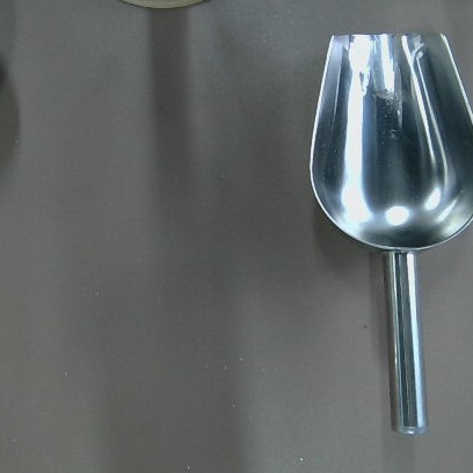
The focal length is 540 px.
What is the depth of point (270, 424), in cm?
33.2
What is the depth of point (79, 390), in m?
0.341
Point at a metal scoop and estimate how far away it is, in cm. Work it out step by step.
Pixel: (397, 157)
Edges: (398, 34), (398, 430)
Span in the image = 430 - 34 = 396 px
True span: about 23.3 cm
Depth = focal length * true span / span in the image = 540 * 23.3 / 396 = 31.8 cm
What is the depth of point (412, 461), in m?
0.325
